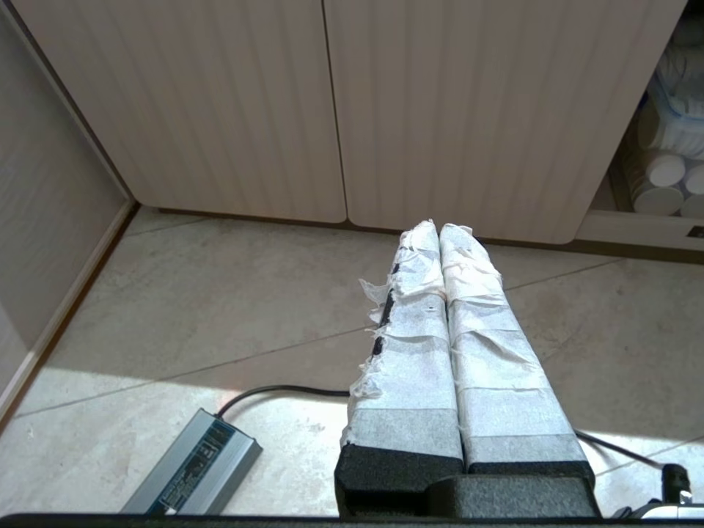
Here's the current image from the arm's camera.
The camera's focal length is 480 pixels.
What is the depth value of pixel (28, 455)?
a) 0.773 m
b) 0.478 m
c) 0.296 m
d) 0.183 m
a)
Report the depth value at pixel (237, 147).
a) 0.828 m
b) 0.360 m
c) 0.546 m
a)
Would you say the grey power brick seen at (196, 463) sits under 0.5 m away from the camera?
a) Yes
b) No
b)
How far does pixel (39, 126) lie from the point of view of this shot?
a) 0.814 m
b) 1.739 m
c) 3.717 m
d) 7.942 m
a)
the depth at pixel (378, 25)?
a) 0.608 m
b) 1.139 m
a)
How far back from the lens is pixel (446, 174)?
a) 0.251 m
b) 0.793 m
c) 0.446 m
b)
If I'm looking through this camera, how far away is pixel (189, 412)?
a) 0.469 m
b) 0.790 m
b)
